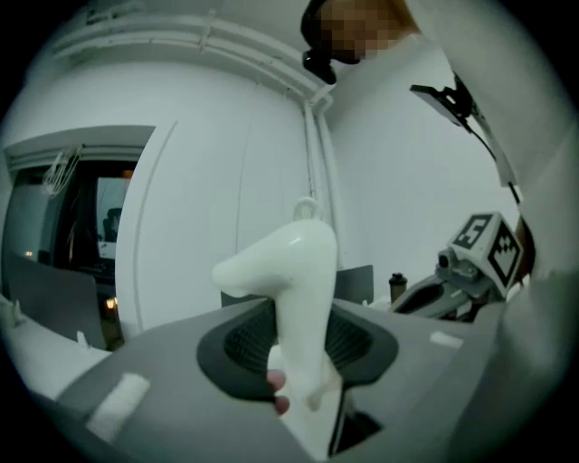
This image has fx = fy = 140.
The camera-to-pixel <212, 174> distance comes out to 63.3 centimeters.
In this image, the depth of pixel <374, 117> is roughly 88.5 centimeters.
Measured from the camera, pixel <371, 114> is 90.8 centimeters away.
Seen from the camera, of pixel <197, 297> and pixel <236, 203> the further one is pixel <236, 203>.
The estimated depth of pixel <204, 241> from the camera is 56.1 centimeters.
